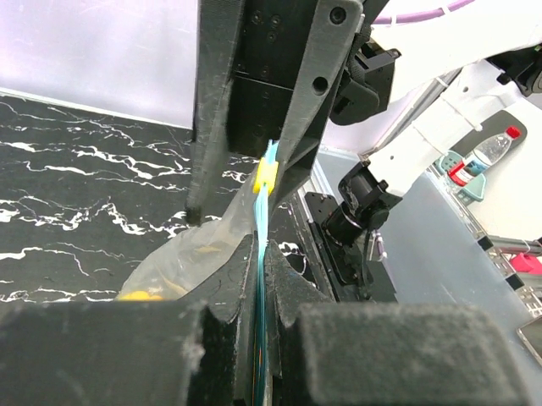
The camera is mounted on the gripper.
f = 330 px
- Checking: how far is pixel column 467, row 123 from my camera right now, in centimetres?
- ~41.3 cm
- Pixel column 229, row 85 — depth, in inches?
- ~6.6 in
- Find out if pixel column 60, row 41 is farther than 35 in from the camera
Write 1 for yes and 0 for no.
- 0
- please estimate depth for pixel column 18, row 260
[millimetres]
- ~349 mm
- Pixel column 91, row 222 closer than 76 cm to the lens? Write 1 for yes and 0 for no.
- 1
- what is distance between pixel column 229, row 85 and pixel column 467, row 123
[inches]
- ~14.6 in
